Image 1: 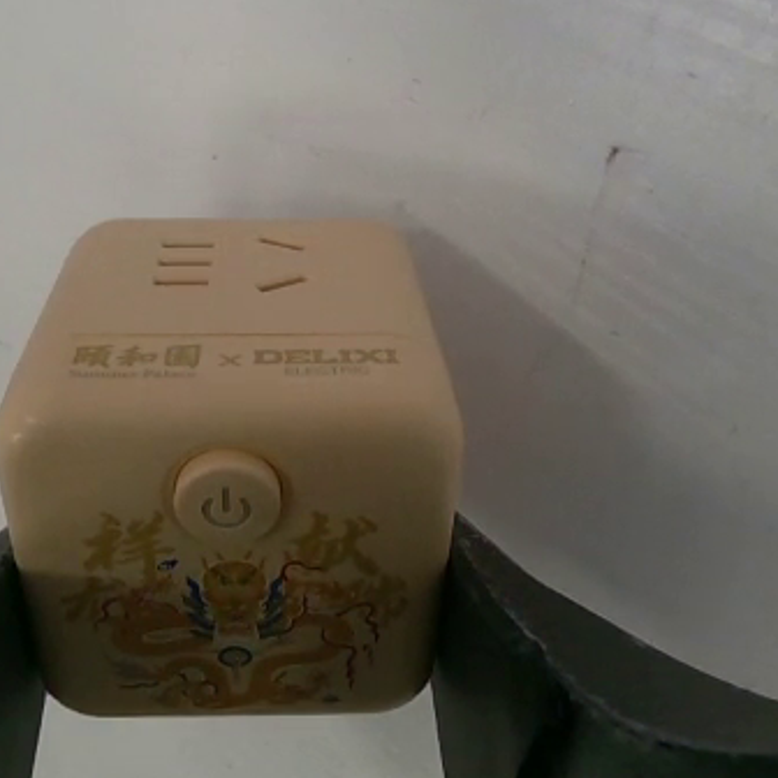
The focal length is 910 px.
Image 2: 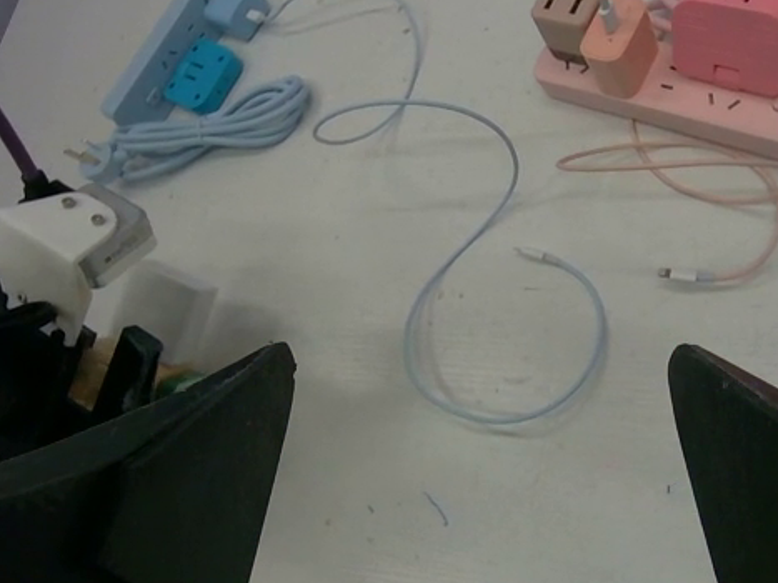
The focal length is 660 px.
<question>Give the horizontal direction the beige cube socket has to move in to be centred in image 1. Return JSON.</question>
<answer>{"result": "right"}</answer>
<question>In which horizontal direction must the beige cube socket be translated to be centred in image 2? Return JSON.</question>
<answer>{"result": "left"}</answer>
